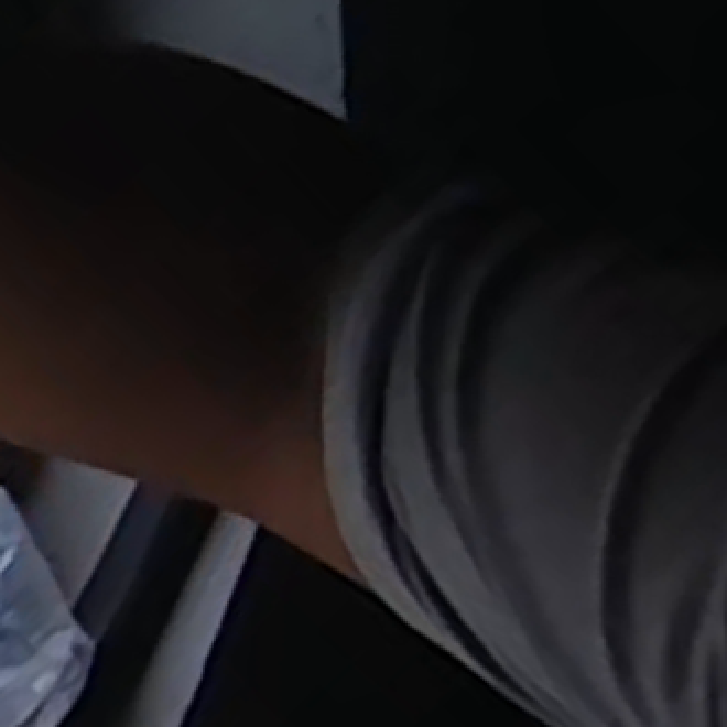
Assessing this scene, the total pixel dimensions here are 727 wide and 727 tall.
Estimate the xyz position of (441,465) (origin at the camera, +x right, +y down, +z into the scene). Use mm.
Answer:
(15, 20, 335)

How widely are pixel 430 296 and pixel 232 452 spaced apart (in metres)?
0.07

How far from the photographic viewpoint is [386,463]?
1.154 ft

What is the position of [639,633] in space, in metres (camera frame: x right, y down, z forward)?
(0.049, 0.048, 0.304)

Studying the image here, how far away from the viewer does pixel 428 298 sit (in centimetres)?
35.4

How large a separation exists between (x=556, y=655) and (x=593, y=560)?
0.03m

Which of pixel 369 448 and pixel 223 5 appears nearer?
pixel 369 448

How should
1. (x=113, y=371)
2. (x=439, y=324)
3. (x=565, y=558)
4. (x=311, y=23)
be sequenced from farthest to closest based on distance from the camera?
(x=311, y=23)
(x=113, y=371)
(x=439, y=324)
(x=565, y=558)

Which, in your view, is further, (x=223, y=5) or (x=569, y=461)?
(x=223, y=5)

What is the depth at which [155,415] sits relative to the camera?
1.323ft

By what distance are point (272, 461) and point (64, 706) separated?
0.44 meters

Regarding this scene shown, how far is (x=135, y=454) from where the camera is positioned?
0.40m

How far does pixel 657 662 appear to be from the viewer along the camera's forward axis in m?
0.30

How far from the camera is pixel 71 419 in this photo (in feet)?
1.32

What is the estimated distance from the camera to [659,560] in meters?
0.30

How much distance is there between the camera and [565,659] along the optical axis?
0.33 meters

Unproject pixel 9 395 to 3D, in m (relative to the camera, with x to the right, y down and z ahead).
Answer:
(-0.086, 0.008, 0.401)

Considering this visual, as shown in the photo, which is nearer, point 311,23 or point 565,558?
point 565,558

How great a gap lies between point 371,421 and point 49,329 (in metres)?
0.09

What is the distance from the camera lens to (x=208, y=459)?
0.40m

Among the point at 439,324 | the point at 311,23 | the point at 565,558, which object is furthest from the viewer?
the point at 311,23

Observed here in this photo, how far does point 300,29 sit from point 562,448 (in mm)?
507

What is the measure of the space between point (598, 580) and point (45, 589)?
0.55 m
